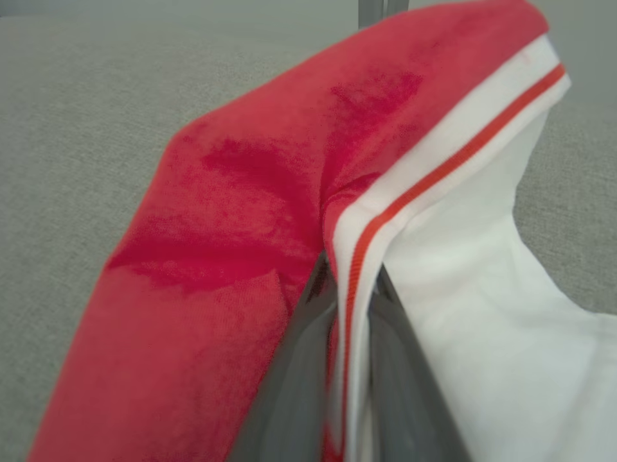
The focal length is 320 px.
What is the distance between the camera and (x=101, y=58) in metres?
0.26

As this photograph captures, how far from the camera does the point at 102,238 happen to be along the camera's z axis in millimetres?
158

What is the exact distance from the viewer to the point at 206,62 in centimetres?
24.7

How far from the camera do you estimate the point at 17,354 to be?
132mm

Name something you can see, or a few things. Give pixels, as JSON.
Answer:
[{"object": "band", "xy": [349, 301]}]

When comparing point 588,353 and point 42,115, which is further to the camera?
point 42,115

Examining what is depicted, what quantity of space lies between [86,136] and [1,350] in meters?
0.13

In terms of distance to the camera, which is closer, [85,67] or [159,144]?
[159,144]

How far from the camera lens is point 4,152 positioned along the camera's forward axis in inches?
7.89

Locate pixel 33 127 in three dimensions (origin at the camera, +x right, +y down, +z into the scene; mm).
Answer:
(-177, -67, 212)

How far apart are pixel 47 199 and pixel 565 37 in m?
0.57

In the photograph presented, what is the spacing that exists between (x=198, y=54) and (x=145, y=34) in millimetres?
71

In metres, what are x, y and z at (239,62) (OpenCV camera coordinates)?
(-0.052, -0.129, 0.245)

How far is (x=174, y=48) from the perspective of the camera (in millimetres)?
263

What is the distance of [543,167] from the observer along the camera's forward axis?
16.6 centimetres

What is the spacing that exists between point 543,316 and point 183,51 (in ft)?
0.98

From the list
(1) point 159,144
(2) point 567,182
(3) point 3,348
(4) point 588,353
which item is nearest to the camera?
(4) point 588,353

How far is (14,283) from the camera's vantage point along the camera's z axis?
150 millimetres
